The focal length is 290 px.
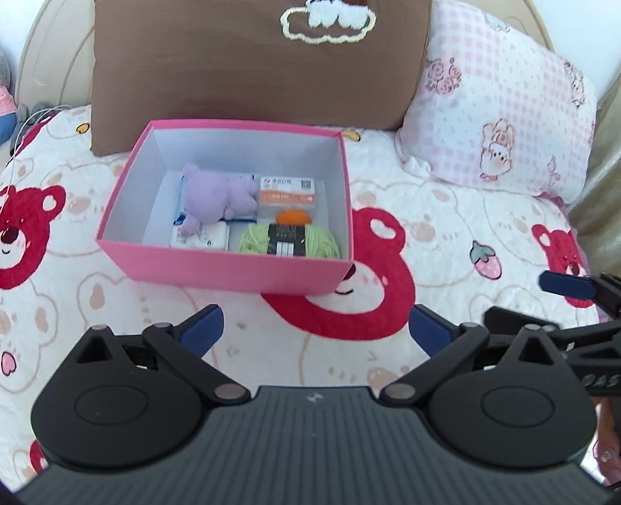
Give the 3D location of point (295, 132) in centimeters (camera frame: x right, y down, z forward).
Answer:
(-2.2, -13.9, 34.7)

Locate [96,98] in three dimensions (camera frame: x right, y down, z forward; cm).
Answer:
(-33.6, -22.3, 31.2)

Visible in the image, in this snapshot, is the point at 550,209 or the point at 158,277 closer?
the point at 158,277

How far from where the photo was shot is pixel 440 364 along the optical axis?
0.201ft

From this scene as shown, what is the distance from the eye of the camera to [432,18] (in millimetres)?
349

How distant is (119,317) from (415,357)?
1.121ft

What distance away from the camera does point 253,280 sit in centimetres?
29.0

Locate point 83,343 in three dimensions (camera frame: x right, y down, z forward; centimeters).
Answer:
(-6.8, 3.0, 6.2)

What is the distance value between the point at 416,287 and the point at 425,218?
0.127 metres

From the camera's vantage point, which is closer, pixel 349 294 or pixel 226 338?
pixel 226 338

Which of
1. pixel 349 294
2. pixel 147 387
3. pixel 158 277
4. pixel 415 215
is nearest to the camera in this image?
pixel 147 387

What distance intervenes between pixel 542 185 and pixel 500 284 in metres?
0.329

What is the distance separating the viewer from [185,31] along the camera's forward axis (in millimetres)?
297

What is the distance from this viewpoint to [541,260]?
423 millimetres

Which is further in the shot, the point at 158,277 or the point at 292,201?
the point at 292,201

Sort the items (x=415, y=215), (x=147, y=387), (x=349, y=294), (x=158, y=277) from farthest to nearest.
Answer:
(x=415, y=215)
(x=349, y=294)
(x=158, y=277)
(x=147, y=387)

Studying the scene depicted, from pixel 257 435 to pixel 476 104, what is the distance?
21.97 inches

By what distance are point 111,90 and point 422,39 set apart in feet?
1.643

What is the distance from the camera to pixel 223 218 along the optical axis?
345 mm

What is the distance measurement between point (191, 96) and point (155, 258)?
262 mm

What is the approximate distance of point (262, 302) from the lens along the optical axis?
31.6 centimetres

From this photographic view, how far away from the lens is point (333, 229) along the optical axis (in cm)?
33.7

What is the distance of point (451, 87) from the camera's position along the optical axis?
1.336ft
